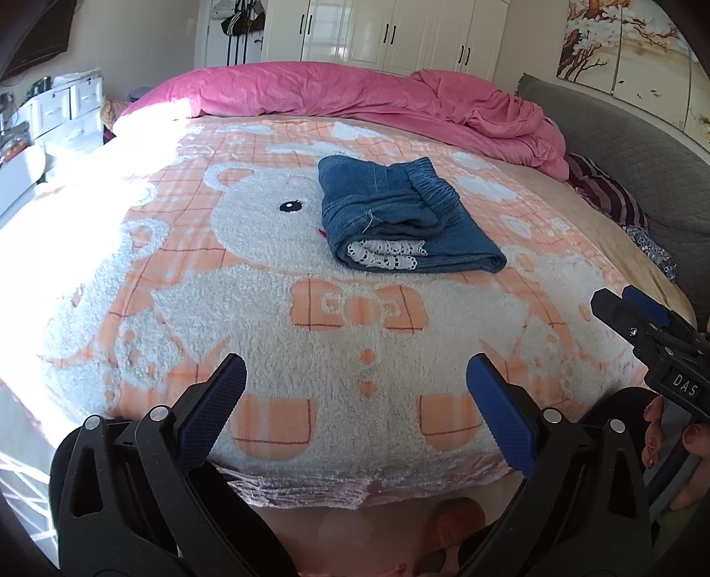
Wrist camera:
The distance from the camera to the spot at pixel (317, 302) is 0.20 m.
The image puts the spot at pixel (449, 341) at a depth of 0.20 m.
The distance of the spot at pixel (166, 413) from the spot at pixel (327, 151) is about 0.49 m.
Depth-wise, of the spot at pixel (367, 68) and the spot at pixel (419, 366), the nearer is the spot at pixel (419, 366).
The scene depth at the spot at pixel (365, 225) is 0.21 m.
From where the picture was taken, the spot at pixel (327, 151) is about 0.46 m away.
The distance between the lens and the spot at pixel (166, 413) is 0.06 m.
